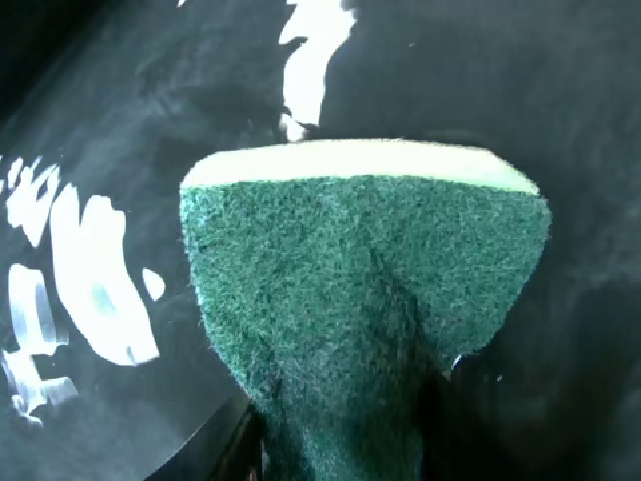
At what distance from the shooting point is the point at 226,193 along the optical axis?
0.206 ft

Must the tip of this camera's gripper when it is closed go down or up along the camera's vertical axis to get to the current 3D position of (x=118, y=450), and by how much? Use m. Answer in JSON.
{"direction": "down", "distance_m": 0.018}

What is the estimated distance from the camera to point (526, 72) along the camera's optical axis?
0.286 ft

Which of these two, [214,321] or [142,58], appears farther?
[142,58]

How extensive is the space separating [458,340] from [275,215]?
41 mm

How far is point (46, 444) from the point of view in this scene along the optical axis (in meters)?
0.112

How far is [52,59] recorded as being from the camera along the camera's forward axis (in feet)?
0.329

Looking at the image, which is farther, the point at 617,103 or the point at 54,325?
the point at 54,325

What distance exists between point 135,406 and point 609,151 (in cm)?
12.3

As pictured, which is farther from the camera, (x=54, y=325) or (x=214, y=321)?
(x=54, y=325)

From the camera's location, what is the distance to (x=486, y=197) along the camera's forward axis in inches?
2.49

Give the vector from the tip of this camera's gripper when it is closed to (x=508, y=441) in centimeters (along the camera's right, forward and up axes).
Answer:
(3.8, 0.1, -1.2)

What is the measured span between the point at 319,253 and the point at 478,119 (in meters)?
0.049

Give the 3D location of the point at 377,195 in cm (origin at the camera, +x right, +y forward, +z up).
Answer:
(0.8, 6.3, 0.7)

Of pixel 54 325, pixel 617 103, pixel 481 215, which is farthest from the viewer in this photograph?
pixel 54 325

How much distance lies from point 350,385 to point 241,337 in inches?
0.82

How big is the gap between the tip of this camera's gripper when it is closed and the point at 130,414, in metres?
0.054

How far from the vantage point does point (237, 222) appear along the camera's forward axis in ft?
0.212

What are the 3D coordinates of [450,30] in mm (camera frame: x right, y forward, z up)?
(27, 89, 44)

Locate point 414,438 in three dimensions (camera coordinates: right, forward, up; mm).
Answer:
(18, 82, -38)

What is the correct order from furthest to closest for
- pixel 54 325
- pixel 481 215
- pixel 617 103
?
pixel 54 325 > pixel 617 103 > pixel 481 215

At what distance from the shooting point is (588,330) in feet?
0.298

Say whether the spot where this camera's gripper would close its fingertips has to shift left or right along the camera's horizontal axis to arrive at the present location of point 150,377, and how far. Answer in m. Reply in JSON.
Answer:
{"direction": "left", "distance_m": 0.046}

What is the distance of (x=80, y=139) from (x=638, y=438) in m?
0.144

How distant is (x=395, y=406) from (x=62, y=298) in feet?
0.271

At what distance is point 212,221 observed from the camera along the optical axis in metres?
0.065

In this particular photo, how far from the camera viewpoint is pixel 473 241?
2.62 inches
